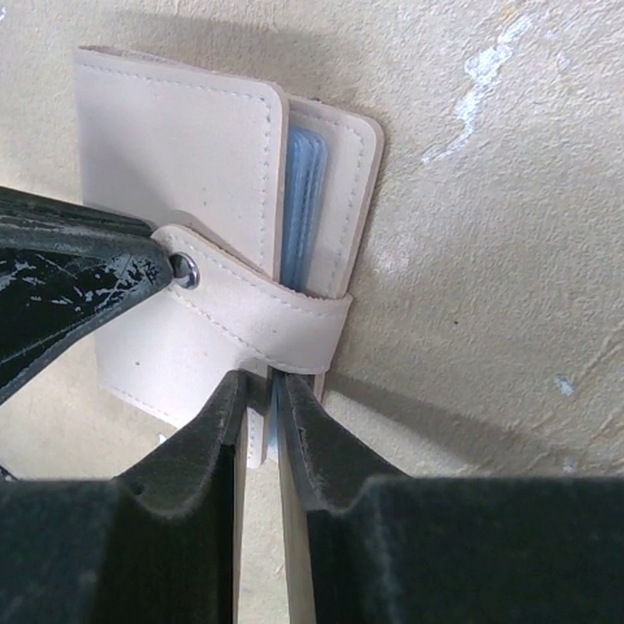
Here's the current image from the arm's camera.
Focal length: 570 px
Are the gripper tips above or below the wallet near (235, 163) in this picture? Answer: below
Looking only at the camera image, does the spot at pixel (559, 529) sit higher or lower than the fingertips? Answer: lower
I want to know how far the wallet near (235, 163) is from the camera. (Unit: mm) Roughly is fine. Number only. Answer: 122
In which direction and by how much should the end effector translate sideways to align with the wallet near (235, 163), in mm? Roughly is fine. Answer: 5 left
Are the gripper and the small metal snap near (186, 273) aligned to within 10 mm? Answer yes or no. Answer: no
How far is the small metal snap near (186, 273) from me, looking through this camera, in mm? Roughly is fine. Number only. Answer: 141
